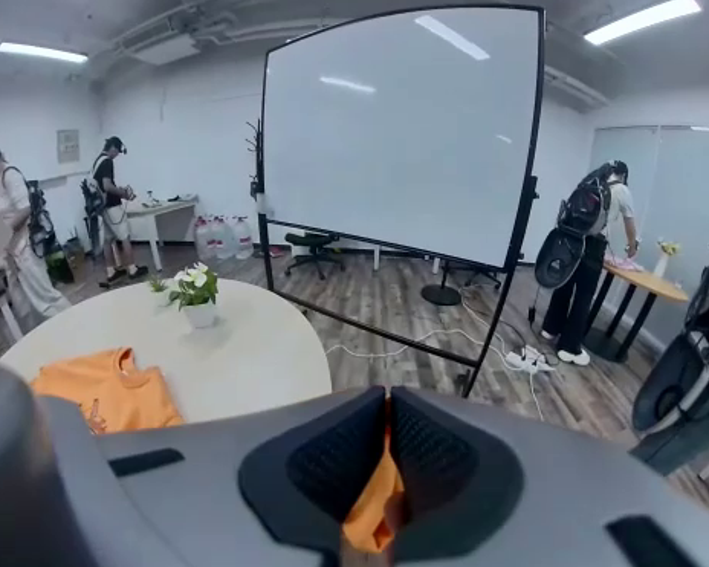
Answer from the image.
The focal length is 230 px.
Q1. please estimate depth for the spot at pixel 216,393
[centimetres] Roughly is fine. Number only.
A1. 36

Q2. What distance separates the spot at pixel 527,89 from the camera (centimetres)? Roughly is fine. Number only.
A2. 41

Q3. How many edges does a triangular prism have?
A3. nine edges

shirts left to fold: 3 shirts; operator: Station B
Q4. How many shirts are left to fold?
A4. 3 shirts

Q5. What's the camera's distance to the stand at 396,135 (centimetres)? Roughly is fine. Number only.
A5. 69

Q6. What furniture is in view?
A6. tables, an office chair, a board on a frame

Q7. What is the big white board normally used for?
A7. It is used for writing and drawing with erasable markers.

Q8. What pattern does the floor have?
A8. wood-grain planks

